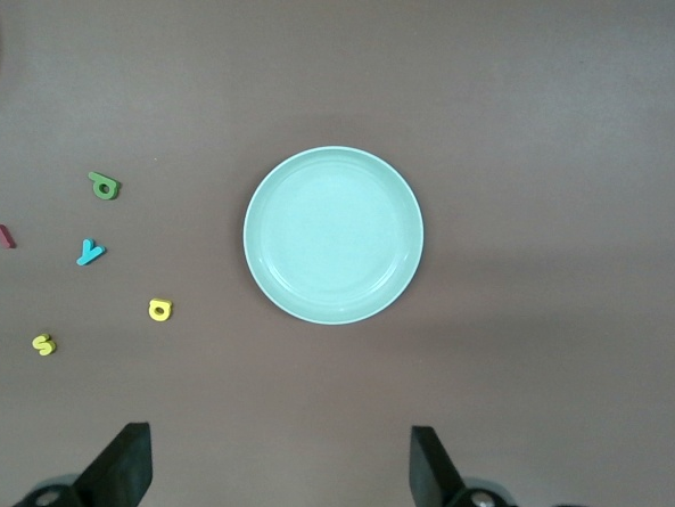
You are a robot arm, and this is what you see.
How far to the left or right of where the gripper is pointing is the plate at pixel <331, 236>? 35mm right
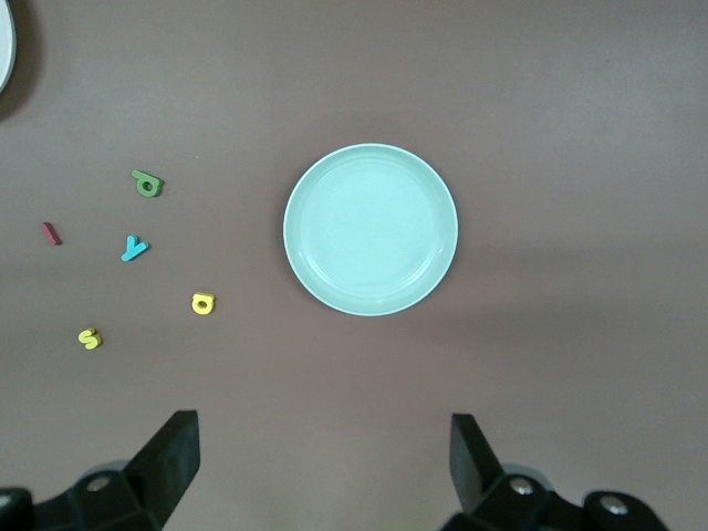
How far to the left or right of where the gripper is pointing is the plate at pixel <370, 227>? 30mm right
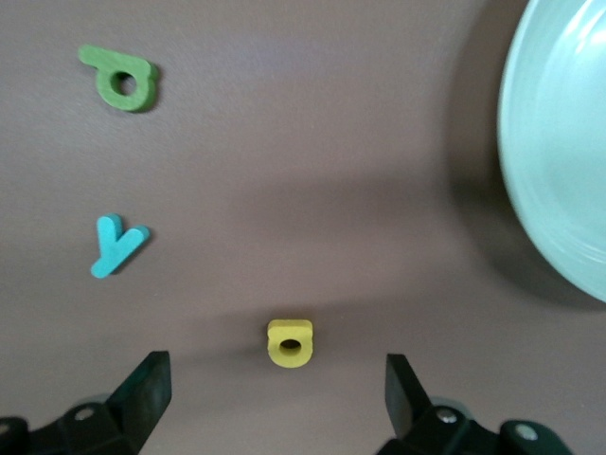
How far to the left or right of where the gripper is pointing is the blue plate at pixel <552, 109>? 127mm right
